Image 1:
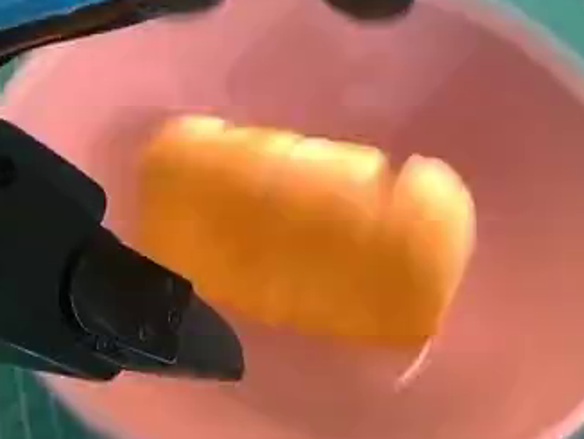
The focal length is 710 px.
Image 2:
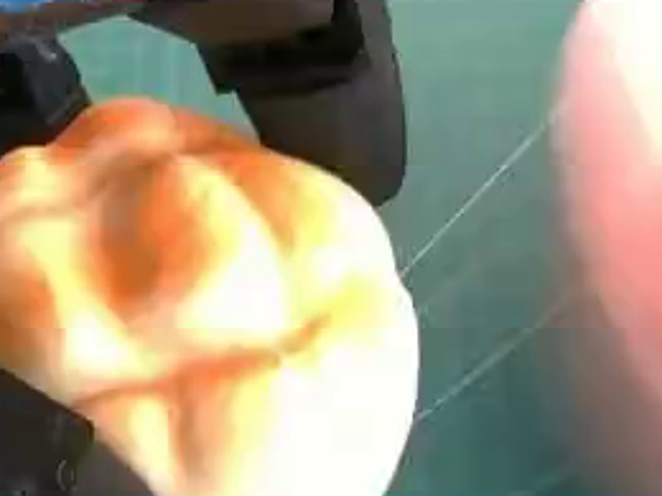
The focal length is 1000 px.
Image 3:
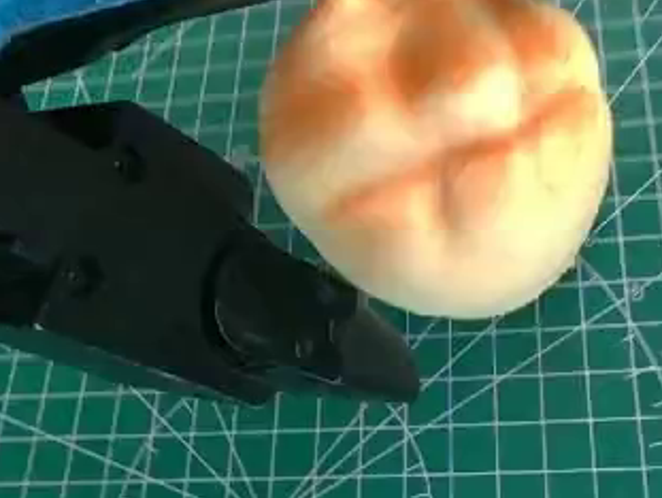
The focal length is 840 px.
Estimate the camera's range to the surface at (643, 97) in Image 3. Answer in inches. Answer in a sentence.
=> The surface at (643, 97) in Image 3 lies at roughly 7.6 inches from the camera.
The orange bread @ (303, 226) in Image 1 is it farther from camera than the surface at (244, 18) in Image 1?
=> no
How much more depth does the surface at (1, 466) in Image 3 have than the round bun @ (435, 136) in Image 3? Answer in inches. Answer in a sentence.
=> From the viewpoint, the surface at (1, 466) in Image 3 is farther than the round bun @ (435, 136) in Image 3 by approximately 2.9 inches.
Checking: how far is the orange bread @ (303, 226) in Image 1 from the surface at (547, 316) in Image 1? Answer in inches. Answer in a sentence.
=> Measured point to point, the orange bread @ (303, 226) in Image 1 and the surface at (547, 316) in Image 1 are 3.4 inches apart.
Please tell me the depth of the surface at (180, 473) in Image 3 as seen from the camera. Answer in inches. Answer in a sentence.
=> The surface at (180, 473) in Image 3 is at a depth of 7.7 inches.
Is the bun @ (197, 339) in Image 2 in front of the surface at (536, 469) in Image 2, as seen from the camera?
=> yes
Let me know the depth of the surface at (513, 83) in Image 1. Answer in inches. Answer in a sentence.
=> The estimated depth of the surface at (513, 83) in Image 1 from the camera is 10.4 inches.
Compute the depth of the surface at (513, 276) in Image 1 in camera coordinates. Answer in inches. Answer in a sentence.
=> Looking through the camera, the surface at (513, 276) in Image 1 is about 10.0 inches away.
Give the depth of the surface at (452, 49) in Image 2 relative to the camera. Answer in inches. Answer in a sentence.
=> From the lens, the surface at (452, 49) in Image 2 is about 13.1 inches away.
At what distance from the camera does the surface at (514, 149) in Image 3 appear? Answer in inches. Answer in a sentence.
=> Seen from the camera, the surface at (514, 149) in Image 3 lies at a depth of 5.3 inches.
